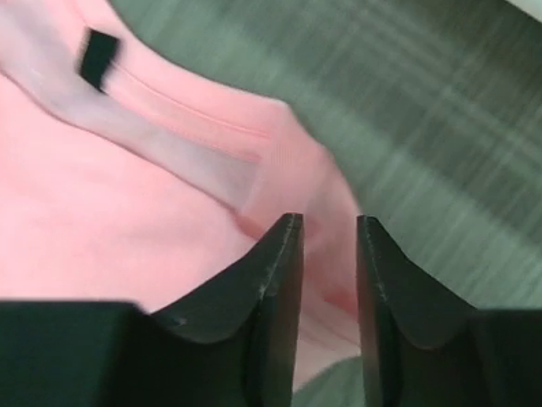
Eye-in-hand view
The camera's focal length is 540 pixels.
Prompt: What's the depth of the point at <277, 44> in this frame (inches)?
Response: 7.4

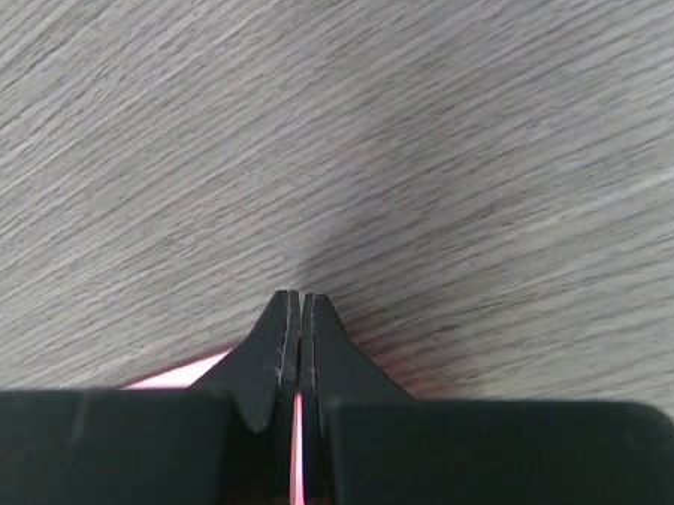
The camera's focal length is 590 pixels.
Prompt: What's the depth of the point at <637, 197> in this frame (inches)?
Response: 5.0

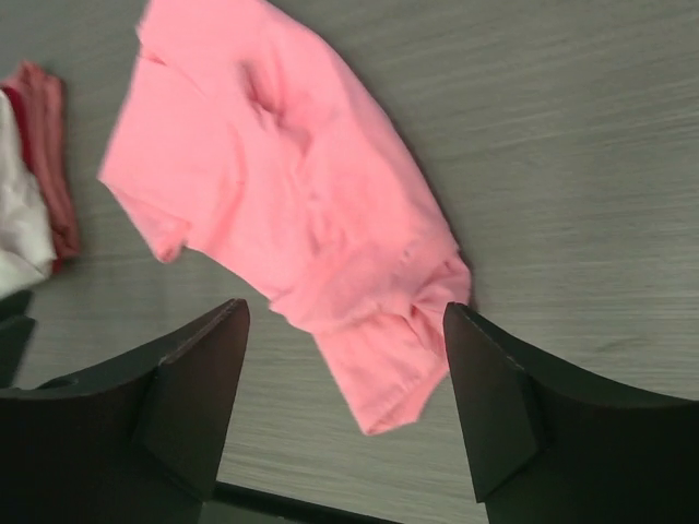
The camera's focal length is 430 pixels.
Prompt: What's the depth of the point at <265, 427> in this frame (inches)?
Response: 15.2

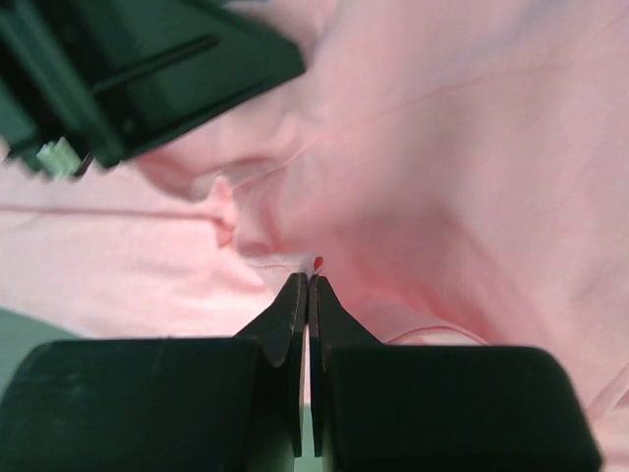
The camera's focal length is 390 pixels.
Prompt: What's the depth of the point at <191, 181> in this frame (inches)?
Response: 8.0

